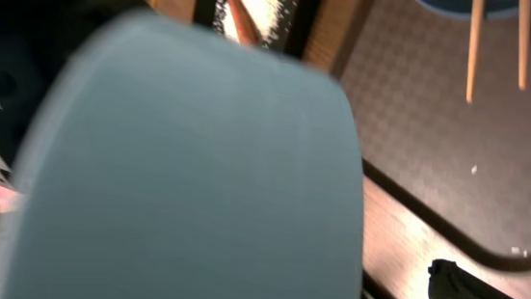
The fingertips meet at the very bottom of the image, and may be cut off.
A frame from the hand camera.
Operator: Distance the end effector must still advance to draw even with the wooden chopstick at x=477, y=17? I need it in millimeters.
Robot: 193
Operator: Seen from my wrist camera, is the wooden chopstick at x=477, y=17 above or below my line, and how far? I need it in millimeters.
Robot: 80 up
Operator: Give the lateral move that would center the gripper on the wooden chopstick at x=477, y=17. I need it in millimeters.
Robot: 142 to the right
